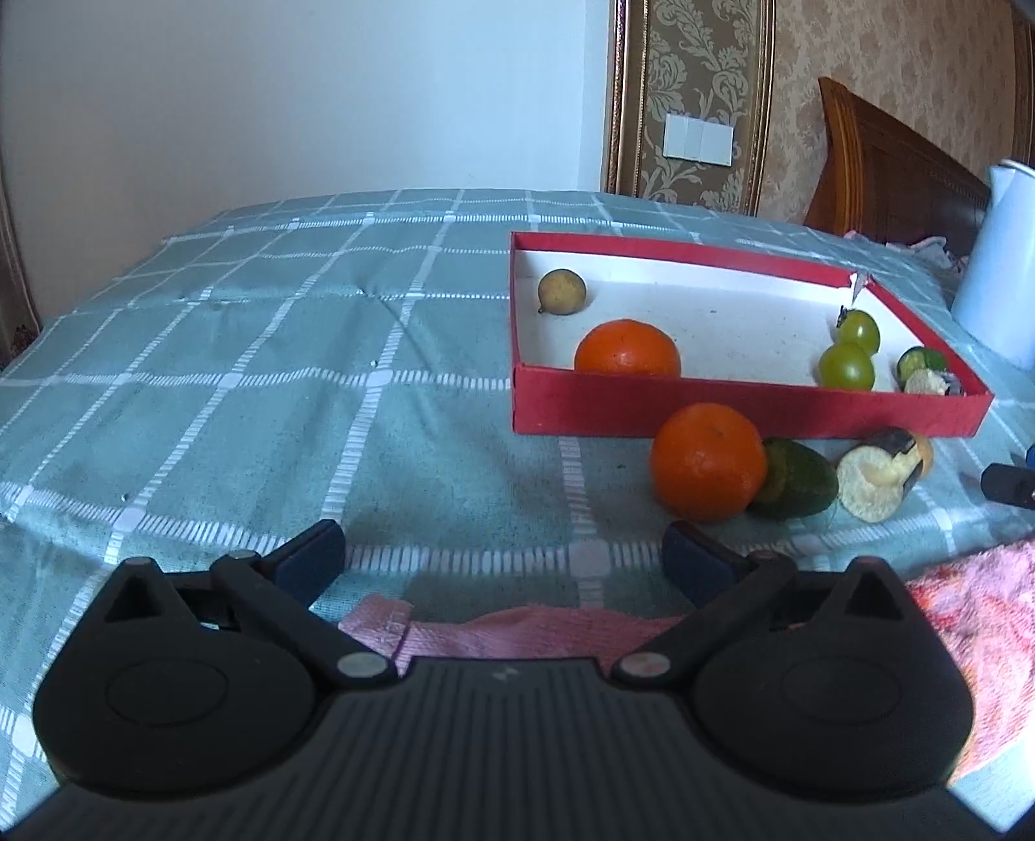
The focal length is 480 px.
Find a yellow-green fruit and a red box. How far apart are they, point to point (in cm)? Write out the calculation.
Yellow-green fruit: pixel (562, 290), depth: about 28.0 cm
Red box: pixel (749, 319), depth: about 30.7 cm
Difference across the image: about 13.9 cm
Depth difference = 30.7 - 28.0 = 2.7 cm
Total distance = sqrt(difference across the image^2 + depth difference^2) = sqrt(13.9^2 + 2.7^2) = 14.2 cm
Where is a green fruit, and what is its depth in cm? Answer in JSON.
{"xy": [846, 366], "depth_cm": 21.6}
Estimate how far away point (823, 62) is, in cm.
77.6
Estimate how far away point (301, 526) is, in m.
0.158
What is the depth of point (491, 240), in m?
0.425
